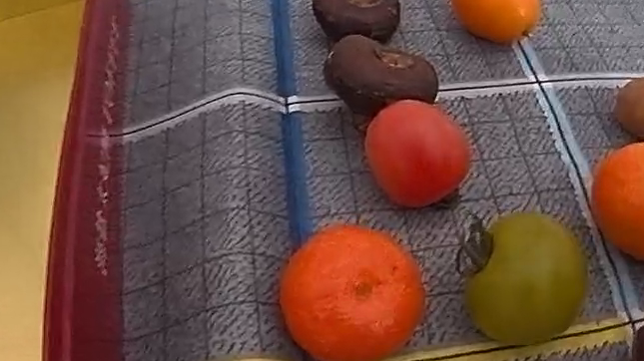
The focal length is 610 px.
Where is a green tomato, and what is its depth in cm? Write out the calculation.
Position in the image: (529, 264)
Edges: (520, 213), (530, 343)
Span in the image = √((530 - 520)² + (343 - 213)²) = 130 px
Actual span ≈ 3.7 cm
Distance = focal length · actual span / span in the image = 610 · 3.7 / 130 = 17.4 cm
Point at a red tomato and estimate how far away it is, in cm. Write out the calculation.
Position in the image: (418, 153)
Edges: (392, 104), (443, 199)
Span in the image = √((443 - 392)² + (199 - 104)²) = 108 px
Actual span ≈ 3.4 cm
Distance = focal length · actual span / span in the image = 610 · 3.4 / 108 = 19.2 cm
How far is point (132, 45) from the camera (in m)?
0.262
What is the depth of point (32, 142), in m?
0.228
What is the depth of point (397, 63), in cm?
20.9
